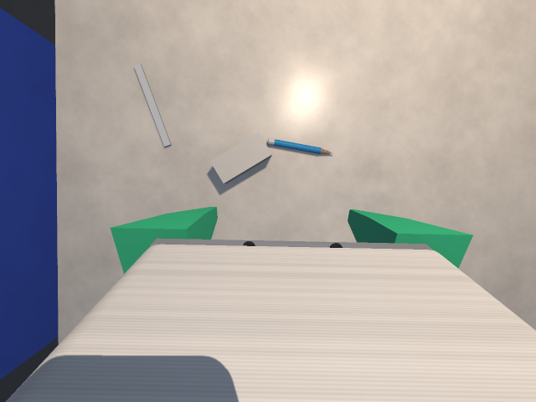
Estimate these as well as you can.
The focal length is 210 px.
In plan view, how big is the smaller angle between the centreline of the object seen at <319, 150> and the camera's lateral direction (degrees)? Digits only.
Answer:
10
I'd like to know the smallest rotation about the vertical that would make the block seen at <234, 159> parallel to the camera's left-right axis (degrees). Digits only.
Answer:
31
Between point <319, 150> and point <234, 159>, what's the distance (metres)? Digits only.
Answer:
0.106
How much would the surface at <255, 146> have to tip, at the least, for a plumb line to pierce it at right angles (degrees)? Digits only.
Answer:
0
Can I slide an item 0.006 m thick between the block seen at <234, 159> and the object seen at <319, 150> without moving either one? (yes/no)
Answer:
No.
